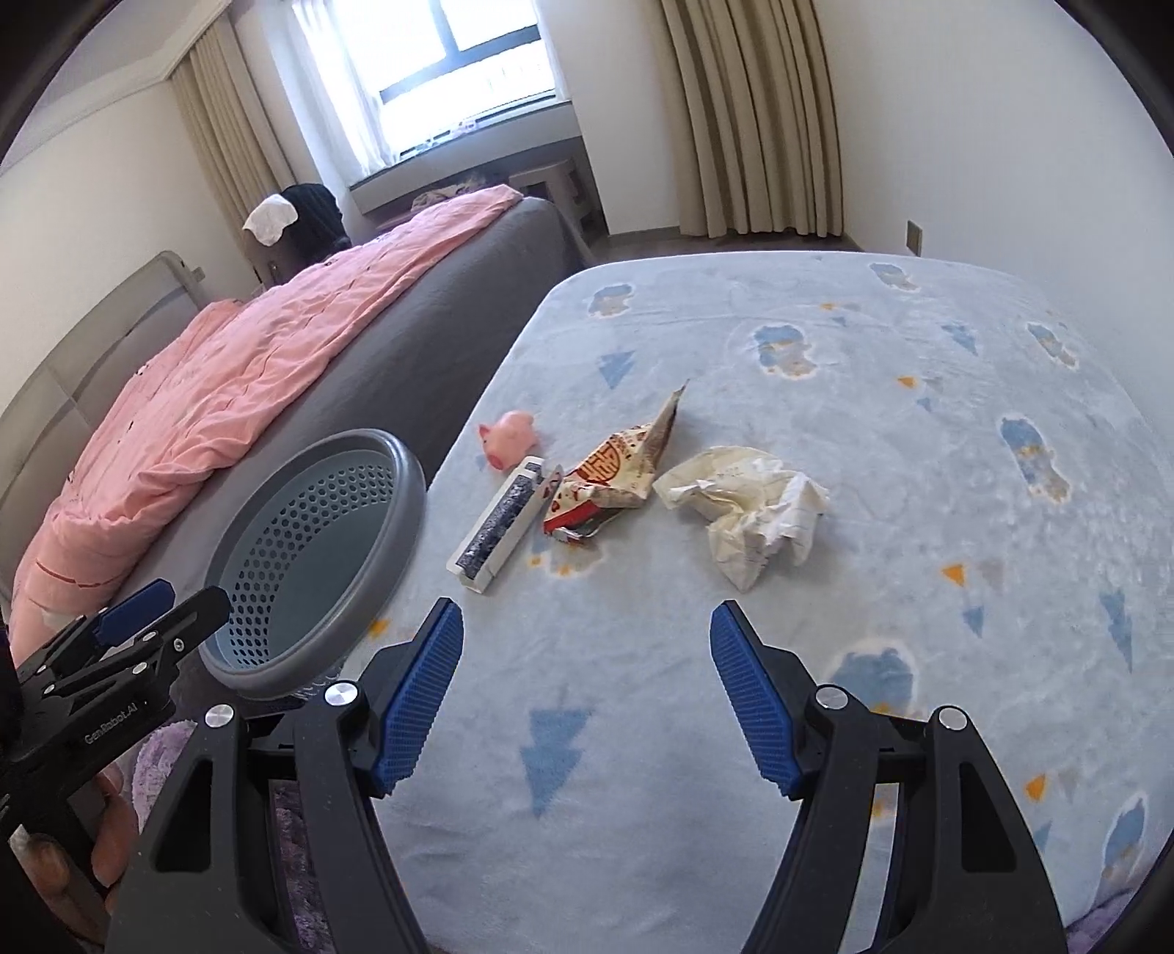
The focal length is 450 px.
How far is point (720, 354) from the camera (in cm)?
35.5
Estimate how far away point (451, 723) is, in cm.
20.3
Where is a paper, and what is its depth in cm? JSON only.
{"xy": [764, 508], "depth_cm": 20.3}
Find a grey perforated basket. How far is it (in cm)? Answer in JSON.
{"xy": [312, 558], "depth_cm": 44.0}
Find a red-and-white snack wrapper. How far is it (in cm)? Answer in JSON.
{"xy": [617, 475], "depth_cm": 27.9}
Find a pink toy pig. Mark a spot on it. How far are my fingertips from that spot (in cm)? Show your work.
Where the fingertips would meet: pixel (592, 615), depth ≈ 12.9 cm
Pink toy pig: pixel (507, 442), depth ≈ 30.4 cm
Ahead = object depth − fingertip depth = 30.4 − 12.9 = 17.5 cm
Right of the fingertips ≈ -5.7 cm
Down from the fingertips ≈ -7.0 cm
Total distance = √(ahead² + right² + down²) = √(17.5² + (-5.7)² + (-7.0)²) = 19.7 cm
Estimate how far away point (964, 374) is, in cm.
27.0
